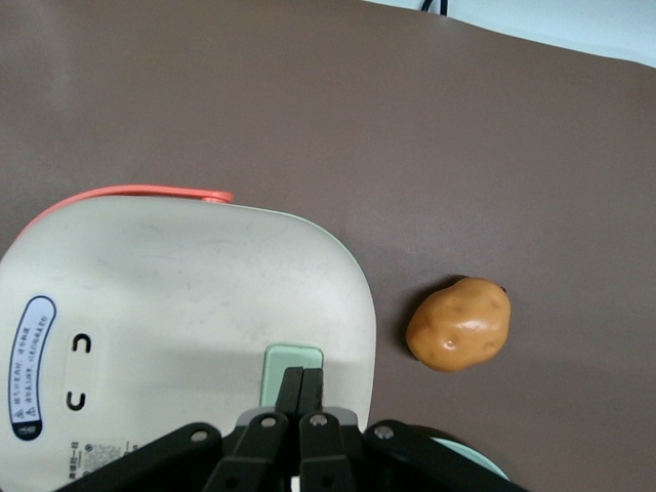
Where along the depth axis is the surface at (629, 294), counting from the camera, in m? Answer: approximately 0.368 metres
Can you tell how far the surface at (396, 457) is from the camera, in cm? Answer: approximately 9.6 centimetres
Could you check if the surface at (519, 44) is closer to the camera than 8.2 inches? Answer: no
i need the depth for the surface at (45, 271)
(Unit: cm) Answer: approximately 17.2 centimetres
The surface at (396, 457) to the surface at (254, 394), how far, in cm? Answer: approximately 9.1 centimetres
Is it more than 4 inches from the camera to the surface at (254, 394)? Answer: yes
